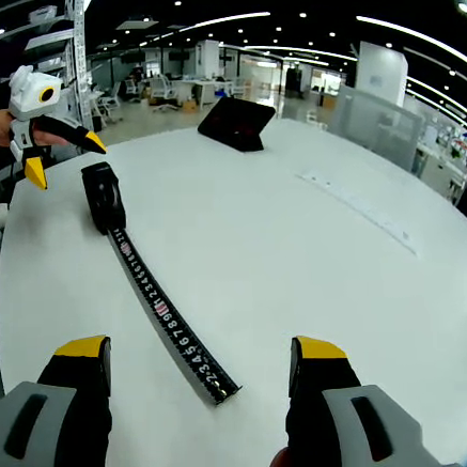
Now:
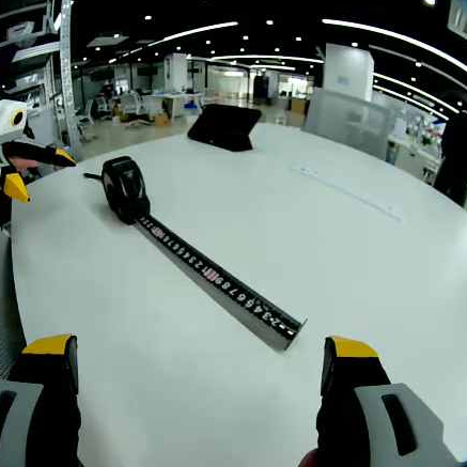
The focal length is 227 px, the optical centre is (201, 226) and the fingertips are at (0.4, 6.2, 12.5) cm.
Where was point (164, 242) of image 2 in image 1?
[128, 261]
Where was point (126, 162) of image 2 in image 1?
[105, 170]
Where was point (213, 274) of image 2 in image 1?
[163, 308]
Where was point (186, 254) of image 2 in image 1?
[144, 280]
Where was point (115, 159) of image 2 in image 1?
[96, 165]
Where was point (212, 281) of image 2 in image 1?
[160, 316]
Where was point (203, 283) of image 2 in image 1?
[152, 316]
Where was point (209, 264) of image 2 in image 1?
[163, 296]
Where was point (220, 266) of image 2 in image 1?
[171, 302]
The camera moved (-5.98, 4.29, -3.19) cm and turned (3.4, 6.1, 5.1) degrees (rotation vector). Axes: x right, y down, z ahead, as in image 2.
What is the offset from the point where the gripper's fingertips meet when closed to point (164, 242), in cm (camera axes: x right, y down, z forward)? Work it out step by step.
Same point in image 1: (128, 261)
Lens distortion: small
Without the rotation = (128, 261) rotated by (-3.4, -6.1, -5.1) degrees = (103, 285)
Parallax in x = 103 - 164 = -61 px
Pixels from centre = 103 - 201 = -98 px
Depth = (focal length * move right - pixels from centre * move ahead) / parallax = (227 * (-5.98) - (-98) * (-3.19)) / (-61) = (-1357.46 - 312.62) / (-61) = -1670.08 / (-61) = 27.4 cm
Right of the camera = (x - centre x) * depth / focal length = (164 - 201) * 27.4 / 227 = -4.5 cm
Down from the camera = (y - centre y) * depth / focal length = (242 - 226) * 27.4 / 227 = 1.9 cm
Offset = (right, down, depth) - fingertips = (-4.5, 1.9, 27.4) - (0.4, 6.2, 12.5) = (-4.9, -4.3, 14.9) cm
Between the fingers? no
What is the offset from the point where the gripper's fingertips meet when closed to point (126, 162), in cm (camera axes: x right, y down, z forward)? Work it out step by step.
Same point in image 1: (105, 170)
Lens distortion: too large to triangulate
Depth: about 29.1 cm
Right of the camera: about -10.2 cm
Down from the camera: about -8.8 cm
Offset = (right, down, depth) - fingertips = (-10.2, -8.8, 29.1) - (0.4, 6.2, 12.5) = (-10.6, -15.0, 16.6) cm
Between the fingers? no
